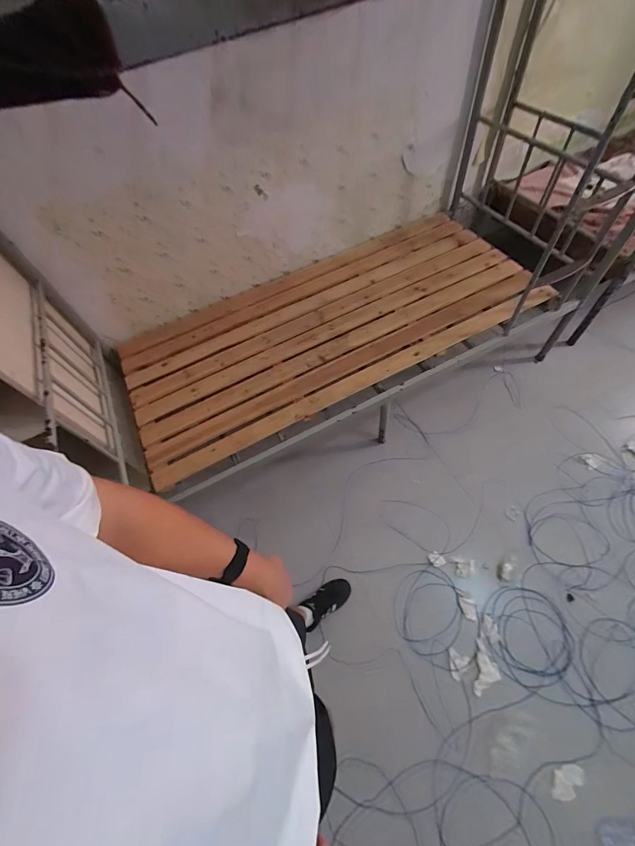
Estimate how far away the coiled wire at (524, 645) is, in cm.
121.9
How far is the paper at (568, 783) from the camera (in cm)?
103.6
